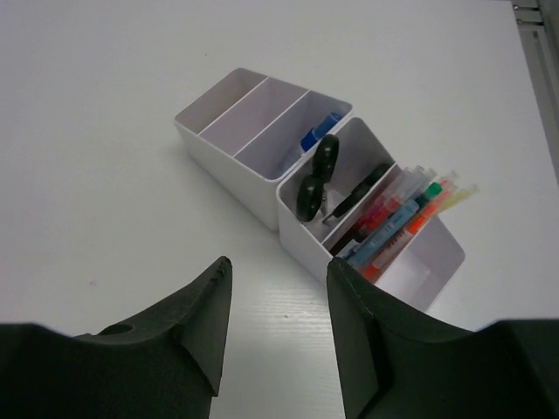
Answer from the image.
approach-axis distance from the gripper tips to the white organiser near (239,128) - 0.21 m
the white organiser left/right from fingers - left by 0.04 m
